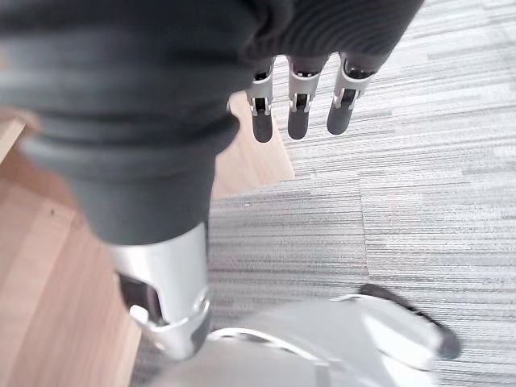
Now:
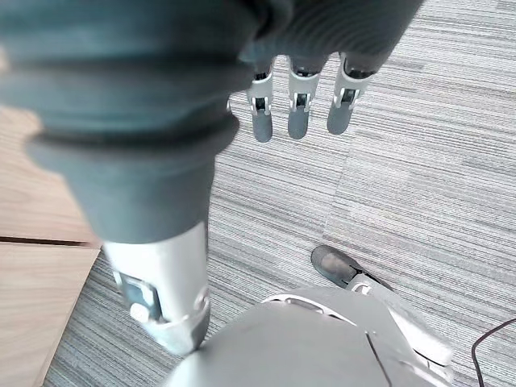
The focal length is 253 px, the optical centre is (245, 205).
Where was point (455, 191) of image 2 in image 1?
[470, 198]
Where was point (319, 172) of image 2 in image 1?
[340, 217]
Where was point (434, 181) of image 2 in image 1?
[448, 195]
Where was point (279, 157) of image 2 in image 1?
[298, 215]
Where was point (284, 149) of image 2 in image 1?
[300, 207]
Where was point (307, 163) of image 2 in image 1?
[325, 212]
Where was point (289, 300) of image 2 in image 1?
moved
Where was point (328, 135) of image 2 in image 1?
[335, 185]
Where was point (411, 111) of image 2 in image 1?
[397, 147]
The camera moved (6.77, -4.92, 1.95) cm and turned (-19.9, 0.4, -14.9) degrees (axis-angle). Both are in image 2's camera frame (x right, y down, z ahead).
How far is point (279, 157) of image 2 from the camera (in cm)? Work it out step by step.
In image 1: (298, 215)
Lens distortion: small
Without the rotation = (298, 215) rotated by (19.9, -0.4, 14.9) degrees = (305, 140)
Shift in x = 305 - 279 = 26 px
Pixels from centre = 305 - 245 = 60 px
Depth = (focal length · move right - pixels from centre · move ahead) / shift = (253 · 6.77 - 60 · 1.95) / 26 = (1712.81 - 117) / 26 = 1595.81 / 26 = 61.4 cm
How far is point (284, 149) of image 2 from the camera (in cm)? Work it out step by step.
In image 1: (300, 207)
Lens distortion: small
Without the rotation = (300, 207) rotated by (19.9, -0.4, 14.9) degrees = (310, 132)
Shift in x = 310 - 284 = 26 px
Pixels from centre = 310 - 245 = 65 px
Depth = (focal length · move right - pixels from centre · move ahead) / shift = (253 · 6.77 - 65 · 1.95) / 26 = (1712.81 - 126.75) / 26 = 1586.06 / 26 = 61.0 cm
